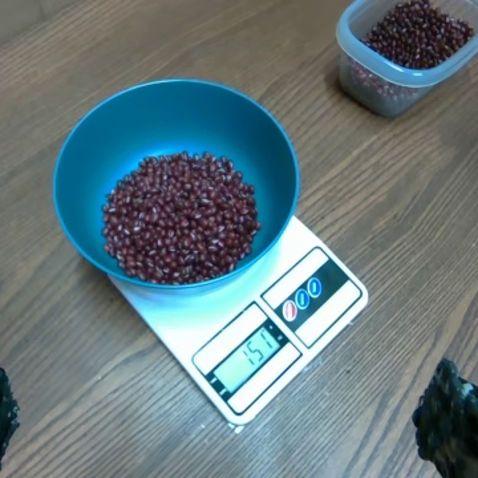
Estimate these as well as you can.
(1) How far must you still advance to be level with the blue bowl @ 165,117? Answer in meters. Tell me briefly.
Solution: For the fingertips to be even with the blue bowl @ 165,117, the arm must advance 0.292m.
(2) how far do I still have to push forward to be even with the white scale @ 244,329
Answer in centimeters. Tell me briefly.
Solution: The remaining forward travel before the fingers are even with the white scale @ 244,329 is 19.8cm.
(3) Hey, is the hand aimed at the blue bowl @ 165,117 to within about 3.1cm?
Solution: no
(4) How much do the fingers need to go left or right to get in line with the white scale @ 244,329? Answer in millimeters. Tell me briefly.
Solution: To line the gripper up with the white scale @ 244,329, it needs to move 15mm right.
